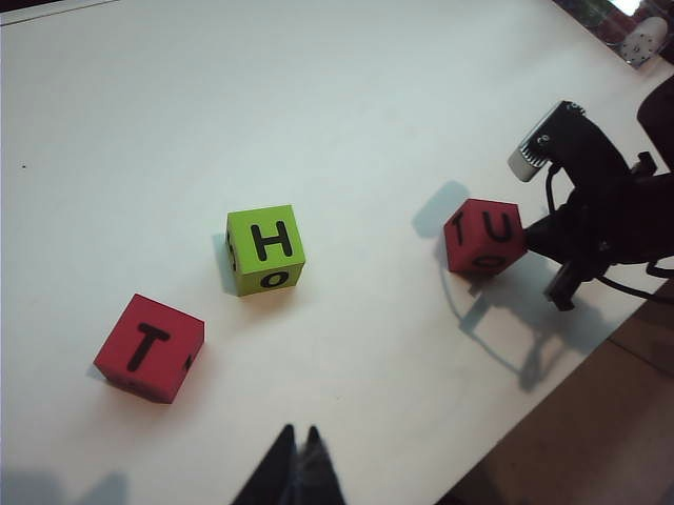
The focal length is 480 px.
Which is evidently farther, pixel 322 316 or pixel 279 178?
pixel 279 178

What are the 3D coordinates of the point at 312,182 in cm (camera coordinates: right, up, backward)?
(-3.2, 6.8, -45.5)

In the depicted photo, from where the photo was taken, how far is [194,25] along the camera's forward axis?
0.497 metres

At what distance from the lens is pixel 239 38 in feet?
1.659

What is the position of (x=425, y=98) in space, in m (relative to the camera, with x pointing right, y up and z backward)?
(0.090, 0.176, -0.542)

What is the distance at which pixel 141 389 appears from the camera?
12.79 inches

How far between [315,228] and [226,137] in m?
0.122

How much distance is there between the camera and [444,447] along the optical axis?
38.2 cm

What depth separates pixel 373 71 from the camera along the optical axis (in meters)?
0.538

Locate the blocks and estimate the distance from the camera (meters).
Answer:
(264, 249), 0.359 meters

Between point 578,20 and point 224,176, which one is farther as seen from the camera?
point 578,20

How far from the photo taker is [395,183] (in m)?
0.481

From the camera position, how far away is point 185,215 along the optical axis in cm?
40.8

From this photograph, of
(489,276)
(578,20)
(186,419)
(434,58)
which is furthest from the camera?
(578,20)

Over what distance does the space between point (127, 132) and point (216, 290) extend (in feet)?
0.553

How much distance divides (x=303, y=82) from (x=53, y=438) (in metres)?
0.386

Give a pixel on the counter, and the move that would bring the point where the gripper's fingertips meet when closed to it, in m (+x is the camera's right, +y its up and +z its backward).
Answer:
[212,105], offset (-0.120, 0.181, -0.367)

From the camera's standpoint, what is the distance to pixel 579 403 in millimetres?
1271

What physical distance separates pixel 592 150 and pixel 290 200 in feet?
0.814
